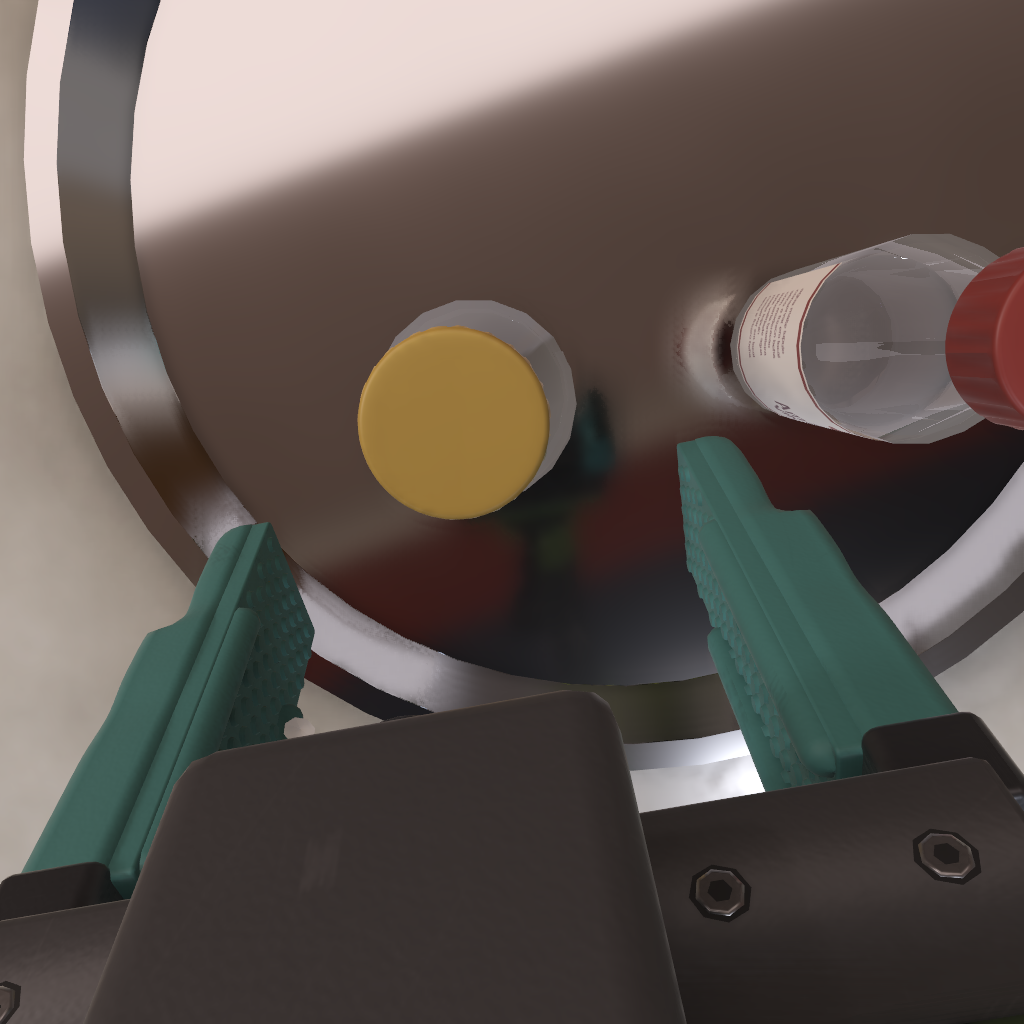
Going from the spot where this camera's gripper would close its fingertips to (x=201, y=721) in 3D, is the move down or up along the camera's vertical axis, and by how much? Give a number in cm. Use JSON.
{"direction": "down", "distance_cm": 2.2}

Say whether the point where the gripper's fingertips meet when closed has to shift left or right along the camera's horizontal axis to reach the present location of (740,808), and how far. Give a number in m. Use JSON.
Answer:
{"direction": "right", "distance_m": 0.025}

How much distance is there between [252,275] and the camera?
0.268 m

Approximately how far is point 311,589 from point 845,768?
0.227 meters

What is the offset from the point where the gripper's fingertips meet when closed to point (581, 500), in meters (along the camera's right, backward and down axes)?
(0.030, -0.123, -0.010)

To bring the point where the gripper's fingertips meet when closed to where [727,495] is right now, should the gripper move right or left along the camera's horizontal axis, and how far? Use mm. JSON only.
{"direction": "right", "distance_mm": 40}

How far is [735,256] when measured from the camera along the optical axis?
26.4 cm

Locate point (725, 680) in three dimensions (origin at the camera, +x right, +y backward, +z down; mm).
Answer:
(34, -129, 27)

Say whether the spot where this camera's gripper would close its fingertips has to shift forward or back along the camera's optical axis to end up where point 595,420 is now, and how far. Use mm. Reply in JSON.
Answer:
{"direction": "forward", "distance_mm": 118}

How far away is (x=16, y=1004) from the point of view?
0.067 meters

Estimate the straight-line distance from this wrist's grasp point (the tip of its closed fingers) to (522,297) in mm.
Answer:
135

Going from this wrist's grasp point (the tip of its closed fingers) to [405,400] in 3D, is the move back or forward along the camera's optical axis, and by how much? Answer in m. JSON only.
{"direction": "back", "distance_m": 0.026}

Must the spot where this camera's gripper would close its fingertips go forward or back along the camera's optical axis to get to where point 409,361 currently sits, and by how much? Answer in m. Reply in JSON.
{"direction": "back", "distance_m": 0.027}

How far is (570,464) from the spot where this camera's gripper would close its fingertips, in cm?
12.5

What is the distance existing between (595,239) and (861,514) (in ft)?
0.433

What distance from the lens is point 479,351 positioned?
13.0 cm

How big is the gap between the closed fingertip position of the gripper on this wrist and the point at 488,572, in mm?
130

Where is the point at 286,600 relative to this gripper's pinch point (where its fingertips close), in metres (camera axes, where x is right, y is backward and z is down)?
(-0.037, 0.007, 0.011)

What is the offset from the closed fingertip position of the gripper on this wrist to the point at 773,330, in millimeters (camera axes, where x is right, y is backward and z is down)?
(76, -60, -55)

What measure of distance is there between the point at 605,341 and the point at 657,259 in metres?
0.031
